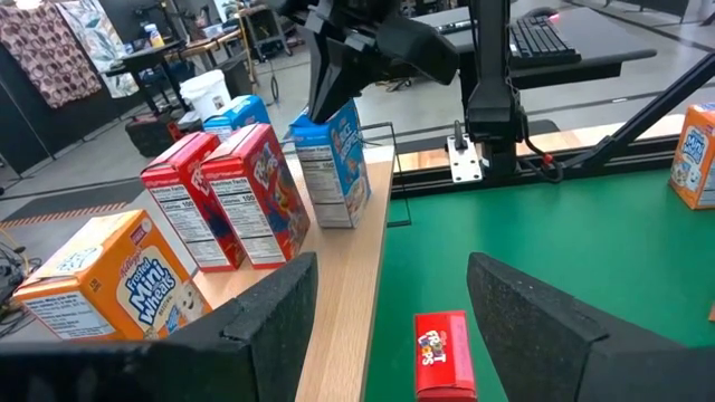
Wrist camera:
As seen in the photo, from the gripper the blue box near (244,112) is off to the left.
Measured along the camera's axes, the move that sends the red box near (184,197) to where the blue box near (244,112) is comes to 2.3 cm to the right, 9.8 cm up and 9.0 cm forward.
